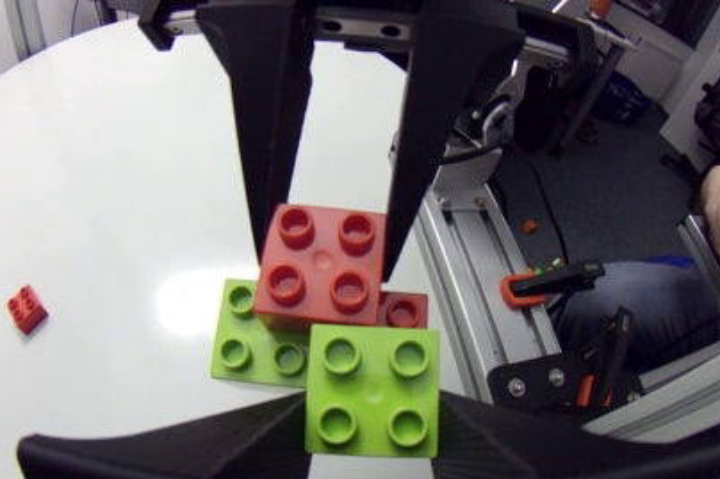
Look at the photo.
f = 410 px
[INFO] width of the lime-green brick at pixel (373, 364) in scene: 31 mm
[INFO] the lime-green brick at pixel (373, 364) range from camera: 95 mm
